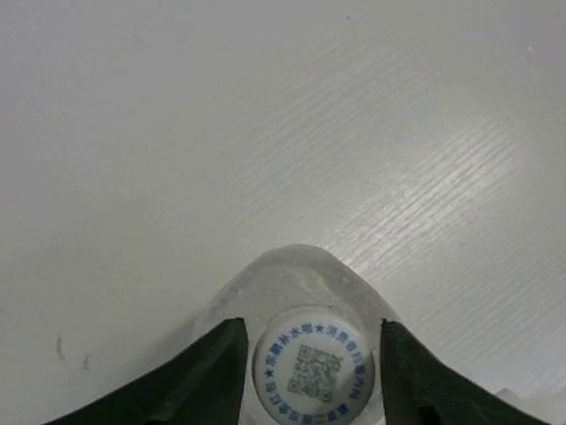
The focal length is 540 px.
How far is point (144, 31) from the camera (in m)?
0.32
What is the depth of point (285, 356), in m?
0.13
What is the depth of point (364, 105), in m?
0.33
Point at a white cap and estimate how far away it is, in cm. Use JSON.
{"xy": [314, 362], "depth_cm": 12.6}
